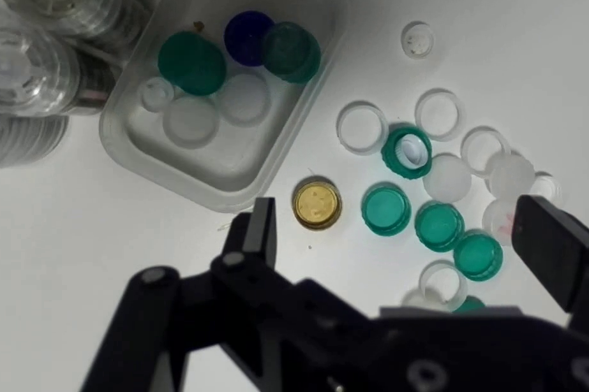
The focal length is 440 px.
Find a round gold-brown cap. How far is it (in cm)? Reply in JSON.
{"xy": [317, 206], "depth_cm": 35.2}
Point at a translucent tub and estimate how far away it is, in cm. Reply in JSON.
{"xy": [164, 178], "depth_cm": 33.3}
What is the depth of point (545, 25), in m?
0.37
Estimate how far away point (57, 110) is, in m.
0.23
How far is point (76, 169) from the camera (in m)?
0.32
